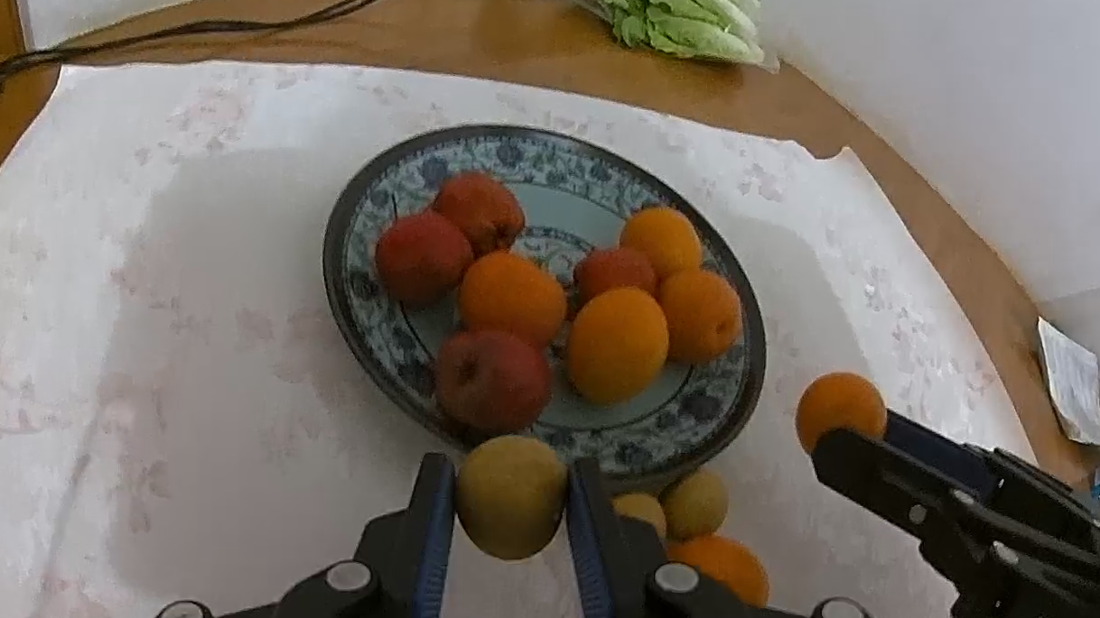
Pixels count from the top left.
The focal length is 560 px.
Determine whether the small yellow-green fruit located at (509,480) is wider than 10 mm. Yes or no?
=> Yes.
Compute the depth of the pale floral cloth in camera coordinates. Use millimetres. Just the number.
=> 144
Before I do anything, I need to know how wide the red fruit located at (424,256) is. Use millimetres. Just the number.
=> 31
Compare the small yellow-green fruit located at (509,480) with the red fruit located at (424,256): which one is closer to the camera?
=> small yellow-green fruit
